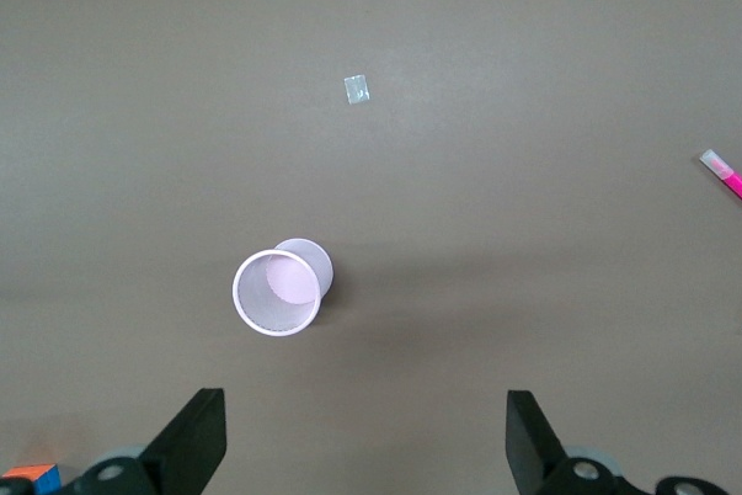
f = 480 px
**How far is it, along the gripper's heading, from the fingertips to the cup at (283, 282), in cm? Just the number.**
38.5

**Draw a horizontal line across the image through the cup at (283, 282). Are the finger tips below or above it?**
below

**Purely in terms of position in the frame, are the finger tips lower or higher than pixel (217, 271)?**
lower

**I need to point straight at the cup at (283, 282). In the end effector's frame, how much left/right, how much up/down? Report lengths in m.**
left by 0.122; down by 0.043

